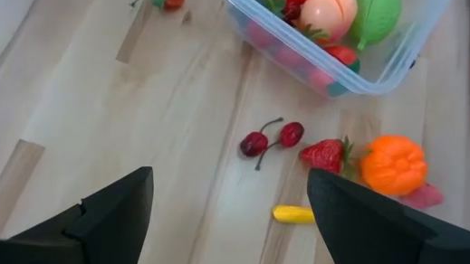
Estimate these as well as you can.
How far is the fingertip position from the strawberry seen at 325,155?
Answer: 0.164 metres.
